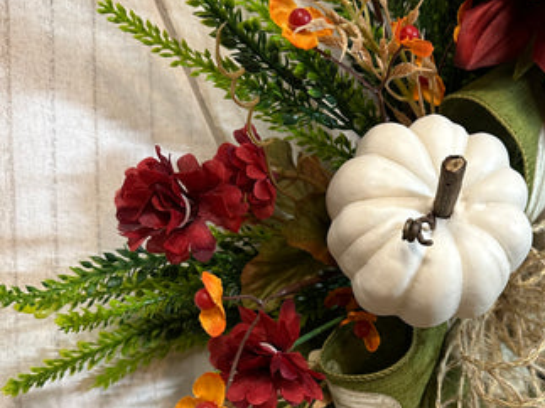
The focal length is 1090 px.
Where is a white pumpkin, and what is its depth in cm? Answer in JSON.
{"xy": [451, 240], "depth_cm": 47.0}
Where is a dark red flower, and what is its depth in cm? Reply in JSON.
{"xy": [178, 206], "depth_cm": 45.9}
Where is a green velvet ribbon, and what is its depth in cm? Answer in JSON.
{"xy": [380, 390], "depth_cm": 50.8}
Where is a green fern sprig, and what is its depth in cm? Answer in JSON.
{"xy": [243, 36], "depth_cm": 50.0}
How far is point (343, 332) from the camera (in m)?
0.53
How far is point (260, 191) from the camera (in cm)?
47.4
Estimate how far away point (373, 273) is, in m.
0.47
